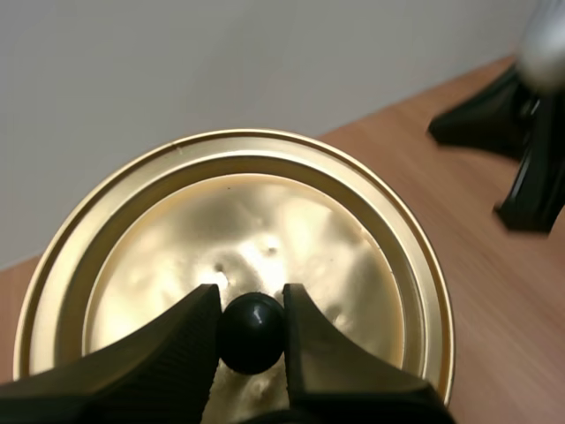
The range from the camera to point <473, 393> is 309 mm.
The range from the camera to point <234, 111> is 450 mm.
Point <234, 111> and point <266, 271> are 346 mm apart.
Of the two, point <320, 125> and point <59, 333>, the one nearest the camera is point <59, 333>.
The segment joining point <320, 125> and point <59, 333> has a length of 477 mm.
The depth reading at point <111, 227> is 143 mm.
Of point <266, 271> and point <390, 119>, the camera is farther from point <390, 119>.
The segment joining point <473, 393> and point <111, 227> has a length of 334 mm.
